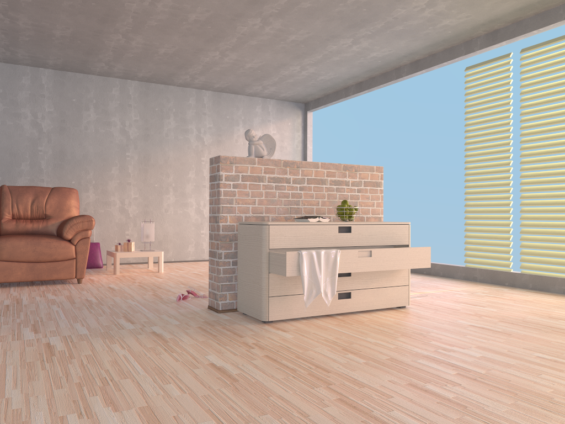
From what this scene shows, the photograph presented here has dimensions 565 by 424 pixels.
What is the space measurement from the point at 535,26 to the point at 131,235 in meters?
5.21

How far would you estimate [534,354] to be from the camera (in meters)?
2.32

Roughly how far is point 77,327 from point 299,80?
4.65 metres

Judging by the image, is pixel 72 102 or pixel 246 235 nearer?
pixel 246 235

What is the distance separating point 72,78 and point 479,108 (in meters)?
4.88

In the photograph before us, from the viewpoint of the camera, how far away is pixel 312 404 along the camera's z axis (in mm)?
1686

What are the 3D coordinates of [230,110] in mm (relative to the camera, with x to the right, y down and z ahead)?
(-774, -1512, 7265)

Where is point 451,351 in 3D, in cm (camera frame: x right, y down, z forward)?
(81, 67, 235)

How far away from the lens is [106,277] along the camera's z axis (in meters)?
5.10

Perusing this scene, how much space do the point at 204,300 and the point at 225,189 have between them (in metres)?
0.97

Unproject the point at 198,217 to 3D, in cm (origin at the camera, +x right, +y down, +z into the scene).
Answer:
(-120, 8, 702)

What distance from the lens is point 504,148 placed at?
186 inches

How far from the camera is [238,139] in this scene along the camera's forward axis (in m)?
7.33

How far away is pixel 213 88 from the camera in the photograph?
274 inches

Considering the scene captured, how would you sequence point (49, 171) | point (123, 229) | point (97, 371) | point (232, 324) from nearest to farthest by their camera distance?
point (97, 371) < point (232, 324) < point (49, 171) < point (123, 229)

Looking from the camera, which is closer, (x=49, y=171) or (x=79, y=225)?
(x=79, y=225)

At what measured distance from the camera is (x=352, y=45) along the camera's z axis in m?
5.20

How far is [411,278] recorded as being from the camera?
17.0 ft

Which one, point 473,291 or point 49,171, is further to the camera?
point 49,171

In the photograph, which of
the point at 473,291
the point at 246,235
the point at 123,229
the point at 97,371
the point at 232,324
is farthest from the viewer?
the point at 123,229

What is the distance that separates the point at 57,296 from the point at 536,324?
11.4 feet

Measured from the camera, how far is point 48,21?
15.1 feet

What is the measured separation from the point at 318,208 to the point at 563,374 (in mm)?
1987
